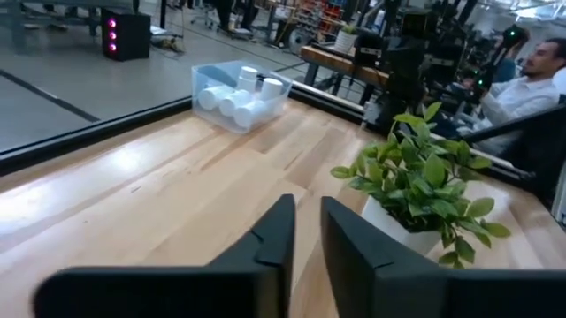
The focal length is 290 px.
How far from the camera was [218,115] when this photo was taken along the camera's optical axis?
0.54 metres

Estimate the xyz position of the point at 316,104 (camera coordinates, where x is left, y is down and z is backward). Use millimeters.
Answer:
(-87, -158, -799)

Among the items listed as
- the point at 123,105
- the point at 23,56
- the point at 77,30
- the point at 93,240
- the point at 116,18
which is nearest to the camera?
the point at 93,240

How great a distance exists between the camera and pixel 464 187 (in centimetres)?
27.6

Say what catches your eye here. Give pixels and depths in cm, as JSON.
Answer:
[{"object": "plant", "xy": [416, 177], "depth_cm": 25.8}]

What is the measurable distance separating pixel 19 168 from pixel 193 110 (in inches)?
11.34

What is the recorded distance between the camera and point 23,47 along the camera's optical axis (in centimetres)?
299.8

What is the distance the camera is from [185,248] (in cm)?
29.5

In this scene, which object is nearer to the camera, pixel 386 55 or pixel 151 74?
pixel 386 55

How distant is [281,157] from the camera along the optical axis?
1.663 ft

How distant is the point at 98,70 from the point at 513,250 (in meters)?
3.62

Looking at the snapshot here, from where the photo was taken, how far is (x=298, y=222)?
1.229ft

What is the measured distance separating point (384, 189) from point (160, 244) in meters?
0.23

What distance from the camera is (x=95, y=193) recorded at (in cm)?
32.3

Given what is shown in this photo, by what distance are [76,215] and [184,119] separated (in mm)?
273

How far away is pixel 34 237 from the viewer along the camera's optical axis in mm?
260

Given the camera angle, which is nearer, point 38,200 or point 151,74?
point 38,200

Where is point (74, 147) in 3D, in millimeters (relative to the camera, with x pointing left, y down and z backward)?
(277, -19, -373)
